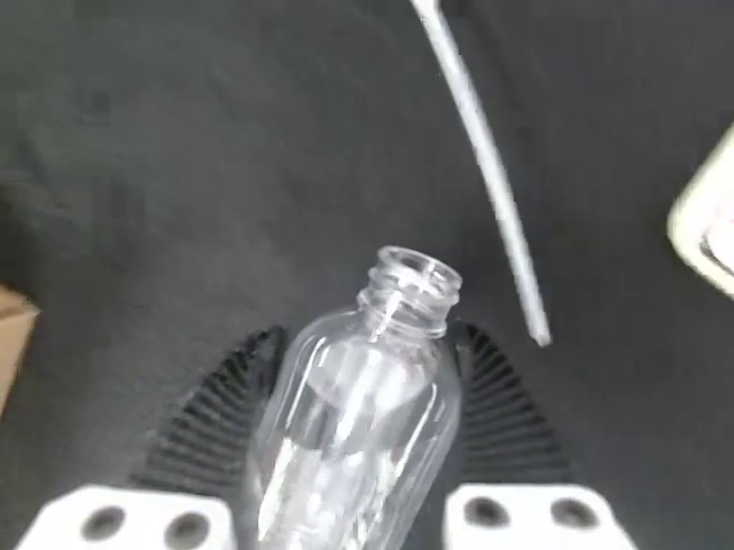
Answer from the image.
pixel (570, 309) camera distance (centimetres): 13.4
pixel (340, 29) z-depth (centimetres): 12.8
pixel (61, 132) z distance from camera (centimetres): 14.4
